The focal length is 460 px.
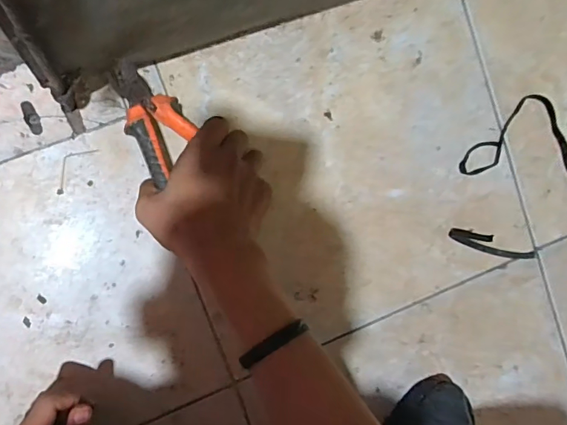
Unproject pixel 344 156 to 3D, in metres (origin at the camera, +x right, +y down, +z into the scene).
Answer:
(0.061, -0.060, 0.533)

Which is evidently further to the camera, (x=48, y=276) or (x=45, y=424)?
(x=48, y=276)

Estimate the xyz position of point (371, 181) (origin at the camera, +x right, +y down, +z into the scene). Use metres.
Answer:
(0.092, -0.033, 0.543)

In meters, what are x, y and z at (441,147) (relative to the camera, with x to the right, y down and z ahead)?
(0.173, -0.073, 0.575)

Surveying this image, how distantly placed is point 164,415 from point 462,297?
0.373 metres

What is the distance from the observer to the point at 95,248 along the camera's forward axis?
446mm

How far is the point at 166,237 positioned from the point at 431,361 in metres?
0.381

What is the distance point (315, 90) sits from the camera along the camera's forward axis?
52.4 cm

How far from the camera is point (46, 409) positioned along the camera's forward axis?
354mm

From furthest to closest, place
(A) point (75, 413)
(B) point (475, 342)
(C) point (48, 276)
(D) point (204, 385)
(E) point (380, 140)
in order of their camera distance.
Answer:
(B) point (475, 342), (E) point (380, 140), (D) point (204, 385), (C) point (48, 276), (A) point (75, 413)

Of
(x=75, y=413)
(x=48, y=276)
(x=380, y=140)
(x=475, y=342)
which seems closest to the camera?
(x=75, y=413)

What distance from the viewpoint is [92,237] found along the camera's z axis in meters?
0.445

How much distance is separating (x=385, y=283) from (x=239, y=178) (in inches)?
10.19

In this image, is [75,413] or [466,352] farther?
[466,352]

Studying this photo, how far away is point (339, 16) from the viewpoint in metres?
0.535

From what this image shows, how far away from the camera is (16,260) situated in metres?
0.418

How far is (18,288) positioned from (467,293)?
0.509 m

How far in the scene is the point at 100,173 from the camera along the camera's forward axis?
45.0 centimetres

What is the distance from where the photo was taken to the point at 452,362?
0.585 meters

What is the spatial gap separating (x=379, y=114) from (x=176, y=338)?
333 millimetres

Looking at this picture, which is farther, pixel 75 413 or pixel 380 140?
pixel 380 140

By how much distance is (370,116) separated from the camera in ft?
1.768

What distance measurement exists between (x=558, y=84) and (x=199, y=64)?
0.429 m
